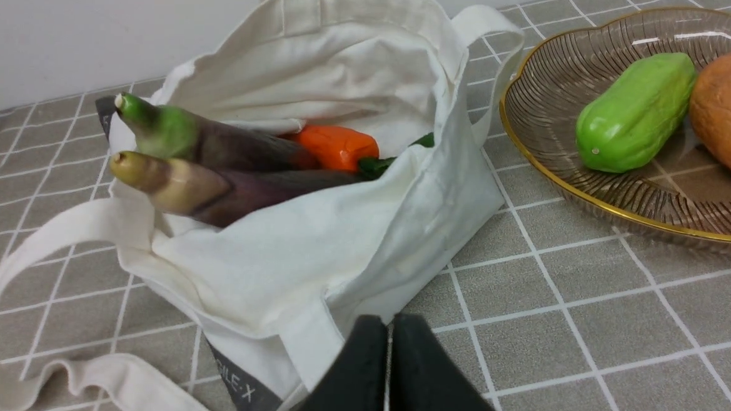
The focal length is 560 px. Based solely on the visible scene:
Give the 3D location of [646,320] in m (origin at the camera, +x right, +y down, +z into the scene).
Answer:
(0.134, 0.055, 0.268)

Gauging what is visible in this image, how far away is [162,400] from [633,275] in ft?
0.805

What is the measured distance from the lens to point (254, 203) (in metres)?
0.269

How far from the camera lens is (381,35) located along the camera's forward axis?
34.9cm

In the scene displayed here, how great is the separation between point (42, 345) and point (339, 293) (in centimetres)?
19.6

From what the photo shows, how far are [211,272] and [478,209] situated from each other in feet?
0.474

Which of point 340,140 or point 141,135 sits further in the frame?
point 340,140

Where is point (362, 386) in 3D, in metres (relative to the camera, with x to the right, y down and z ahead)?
(0.000, 0.028, 0.085)

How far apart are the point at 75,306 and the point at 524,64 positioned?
0.330 metres

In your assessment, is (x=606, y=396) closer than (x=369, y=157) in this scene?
Yes

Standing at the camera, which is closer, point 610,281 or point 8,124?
point 610,281

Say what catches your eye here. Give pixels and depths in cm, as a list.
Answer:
- eggplants (211, 172): 25.7 cm
- bag (324, 252): 25.8 cm

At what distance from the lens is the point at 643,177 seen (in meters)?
0.337

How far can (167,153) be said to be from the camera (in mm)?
254

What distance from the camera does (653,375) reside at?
24.7 centimetres

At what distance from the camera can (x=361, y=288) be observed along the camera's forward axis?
10.02 inches

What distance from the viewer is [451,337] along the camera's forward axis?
0.915ft

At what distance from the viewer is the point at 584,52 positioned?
41.0cm
